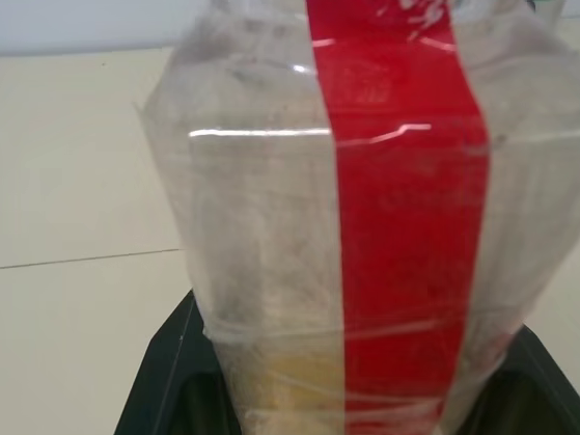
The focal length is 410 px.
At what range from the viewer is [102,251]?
0.235 metres

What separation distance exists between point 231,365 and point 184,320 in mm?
14

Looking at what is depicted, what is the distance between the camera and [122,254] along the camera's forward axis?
233 mm

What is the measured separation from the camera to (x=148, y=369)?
0.214 ft

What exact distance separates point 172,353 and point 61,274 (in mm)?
192

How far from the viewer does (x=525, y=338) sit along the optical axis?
0.228 ft

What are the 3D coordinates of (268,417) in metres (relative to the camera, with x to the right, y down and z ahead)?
(-0.003, 0.031, 0.063)

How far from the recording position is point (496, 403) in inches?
2.52

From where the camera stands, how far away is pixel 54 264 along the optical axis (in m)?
0.231

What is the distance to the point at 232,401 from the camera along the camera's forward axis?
6.4 cm

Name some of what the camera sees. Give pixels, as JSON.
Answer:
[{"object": "bottle", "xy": [378, 228]}]

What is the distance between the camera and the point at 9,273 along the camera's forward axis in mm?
227

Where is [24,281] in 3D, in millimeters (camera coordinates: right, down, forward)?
(-145, 35, 222)
